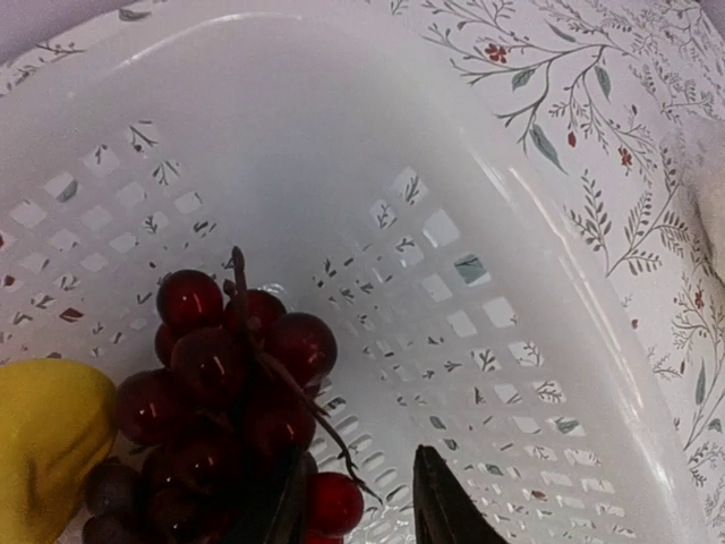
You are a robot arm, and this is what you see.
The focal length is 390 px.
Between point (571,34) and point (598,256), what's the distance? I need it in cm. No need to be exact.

Around 17 centimetres

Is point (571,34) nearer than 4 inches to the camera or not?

No

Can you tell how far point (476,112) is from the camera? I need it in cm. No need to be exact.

Around 6 centimetres

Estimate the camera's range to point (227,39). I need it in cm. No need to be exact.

Around 6 centimetres

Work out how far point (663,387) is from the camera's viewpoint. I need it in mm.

Around 179 millimetres

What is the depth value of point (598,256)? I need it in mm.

Around 184 millimetres

